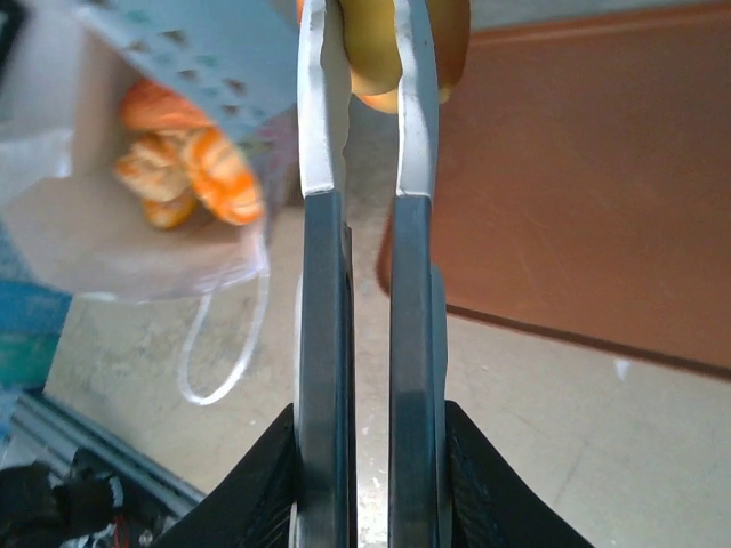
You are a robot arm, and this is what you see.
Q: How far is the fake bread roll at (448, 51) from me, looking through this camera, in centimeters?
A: About 12.8cm from the camera.
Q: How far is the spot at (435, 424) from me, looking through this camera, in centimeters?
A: About 7.7cm from the camera.
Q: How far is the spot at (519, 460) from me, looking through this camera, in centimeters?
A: About 33.4cm from the camera.
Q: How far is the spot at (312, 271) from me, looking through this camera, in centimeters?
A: About 8.5cm from the camera.
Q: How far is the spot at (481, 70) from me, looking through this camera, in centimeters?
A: About 41.9cm from the camera.
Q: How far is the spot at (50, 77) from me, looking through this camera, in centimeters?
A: About 30.4cm from the camera.
